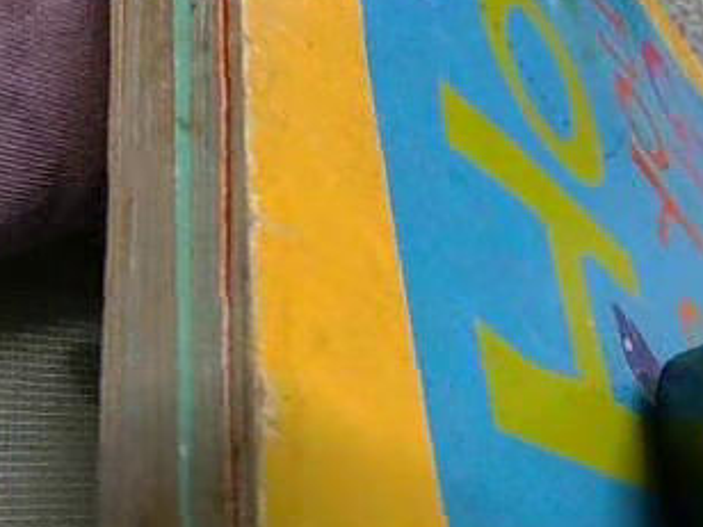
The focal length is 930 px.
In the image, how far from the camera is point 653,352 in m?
0.107

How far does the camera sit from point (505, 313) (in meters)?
0.083

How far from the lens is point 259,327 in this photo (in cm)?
6.1

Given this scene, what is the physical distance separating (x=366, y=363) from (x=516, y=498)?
1.7 cm

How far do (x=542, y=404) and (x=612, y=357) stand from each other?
0.066 ft

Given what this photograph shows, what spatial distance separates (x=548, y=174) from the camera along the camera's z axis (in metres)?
0.108

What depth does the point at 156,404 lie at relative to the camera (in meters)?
0.064

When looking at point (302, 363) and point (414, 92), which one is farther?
point (414, 92)

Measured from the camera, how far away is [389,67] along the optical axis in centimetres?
8.9

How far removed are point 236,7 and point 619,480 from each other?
0.053 metres

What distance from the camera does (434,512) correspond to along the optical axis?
6.4 centimetres

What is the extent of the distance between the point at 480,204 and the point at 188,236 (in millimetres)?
33

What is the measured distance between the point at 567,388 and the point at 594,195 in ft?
0.131

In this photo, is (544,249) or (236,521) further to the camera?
(544,249)

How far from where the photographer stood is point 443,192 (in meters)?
0.086

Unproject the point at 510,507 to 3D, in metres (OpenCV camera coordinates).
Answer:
(0.012, 0.019, 0.070)

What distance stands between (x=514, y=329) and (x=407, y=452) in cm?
2.2

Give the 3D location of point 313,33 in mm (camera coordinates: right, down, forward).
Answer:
(-3, -19, 81)

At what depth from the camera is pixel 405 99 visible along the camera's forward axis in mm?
89

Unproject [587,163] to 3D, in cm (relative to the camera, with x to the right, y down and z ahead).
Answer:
(3.1, -1.3, 12.0)

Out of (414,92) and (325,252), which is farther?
(414,92)
